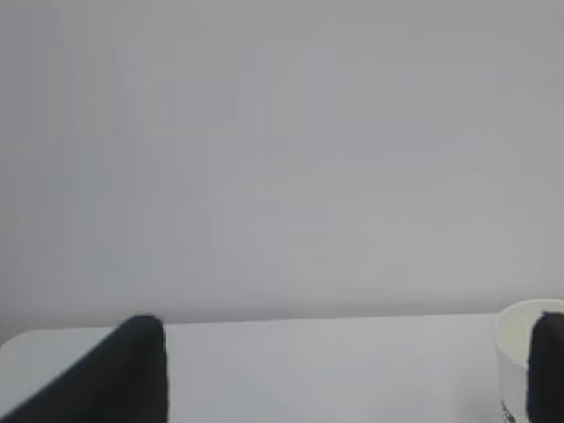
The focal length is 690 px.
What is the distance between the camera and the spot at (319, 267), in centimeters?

66.1 centimeters

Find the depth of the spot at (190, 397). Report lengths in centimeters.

60.9 centimeters

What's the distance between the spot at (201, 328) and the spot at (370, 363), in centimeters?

17.3 centimeters

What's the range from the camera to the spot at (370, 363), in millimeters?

620 millimeters

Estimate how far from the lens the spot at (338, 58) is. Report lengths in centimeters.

56.4 centimeters

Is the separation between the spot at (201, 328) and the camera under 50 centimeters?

No

